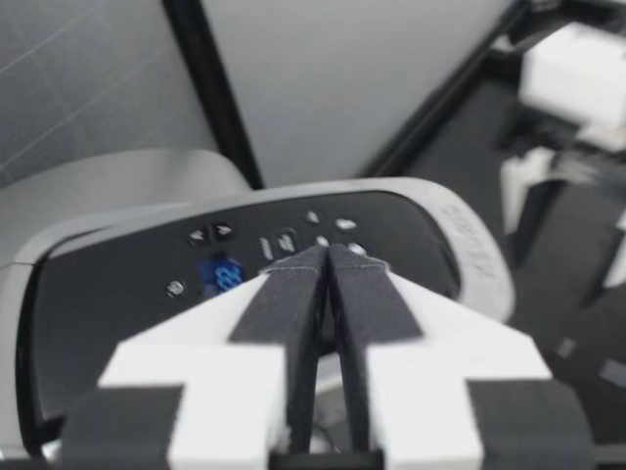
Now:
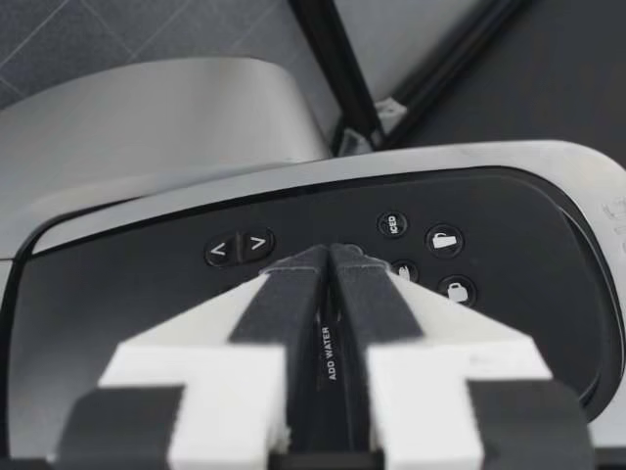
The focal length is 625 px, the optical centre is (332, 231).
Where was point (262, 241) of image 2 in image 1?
[227, 231]
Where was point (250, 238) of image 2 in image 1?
[218, 227]
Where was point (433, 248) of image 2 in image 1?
[339, 228]
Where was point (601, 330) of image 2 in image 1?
[446, 268]
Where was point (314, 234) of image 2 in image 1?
[261, 226]
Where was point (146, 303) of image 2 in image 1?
[143, 273]
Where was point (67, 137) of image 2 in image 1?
[73, 192]
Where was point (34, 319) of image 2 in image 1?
[53, 295]
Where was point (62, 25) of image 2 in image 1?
[54, 141]
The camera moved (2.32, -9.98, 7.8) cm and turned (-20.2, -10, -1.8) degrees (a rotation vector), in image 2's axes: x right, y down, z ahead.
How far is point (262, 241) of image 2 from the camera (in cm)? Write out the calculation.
Same point in image 1: (227, 231)
Lens distortion: small
Without the rotation = (227, 231) rotated by (20.2, 10, 1.8) degrees = (339, 0)
Shift in y = 0 - 241 = -241 px
Pixels from centre = 0 - 231 = -231 px
Depth = (focal length * move down - pixels from centre * move ahead) / shift = (625 * (-9.98) - (-231) * 7.8) / (-241) = (-6237.5 - (-1801.8)) / (-241) = -4435.7 / (-241) = 18.4 cm
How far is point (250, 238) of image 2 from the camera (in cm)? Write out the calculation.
Same point in image 1: (218, 227)
Lens distortion: small
Without the rotation = (218, 227) rotated by (20.2, 10, 1.8) degrees = (329, -4)
Shift in y = -4 - 238 = -242 px
Pixels from centre = -4 - 231 = -235 px
Depth = (focal length * move down - pixels from centre * move ahead) / shift = (625 * (-9.98) - (-235) * 7.8) / (-242) = (-6237.5 - (-1833)) / (-242) = -4404.5 / (-242) = 18.2 cm
